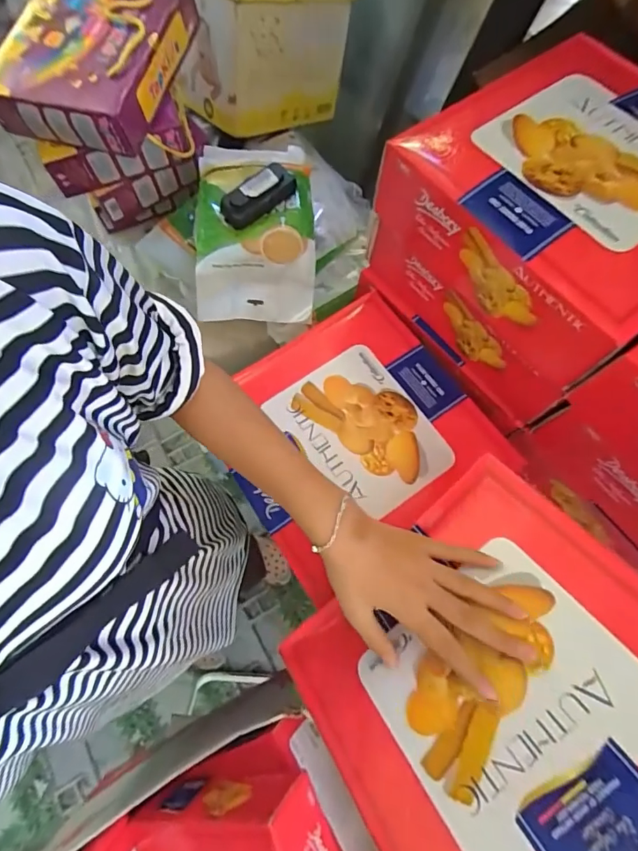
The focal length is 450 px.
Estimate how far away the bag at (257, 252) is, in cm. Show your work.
Edge pixels: (257, 149), (257, 322)
True size ≈ 24.4 cm
Size in pixels = 322 − 149 = 173 px
Distance from the camera = focal length × true size / size in pixels = 450 × 24.4 / 173 = 63.5 cm
